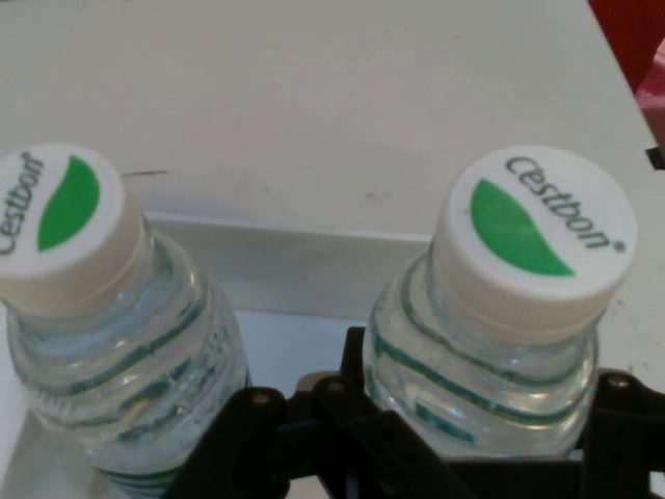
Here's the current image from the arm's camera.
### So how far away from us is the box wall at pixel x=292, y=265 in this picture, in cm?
Approx. 28.1 centimetres.

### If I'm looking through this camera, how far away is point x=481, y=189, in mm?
Approx. 121 millimetres.

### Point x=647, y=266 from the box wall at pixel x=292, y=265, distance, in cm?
Approx. 19.4 centimetres.

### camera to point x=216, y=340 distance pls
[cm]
Approx. 16.8 centimetres.

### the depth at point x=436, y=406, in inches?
Approx. 5.6 inches.

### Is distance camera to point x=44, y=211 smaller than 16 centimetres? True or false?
True.

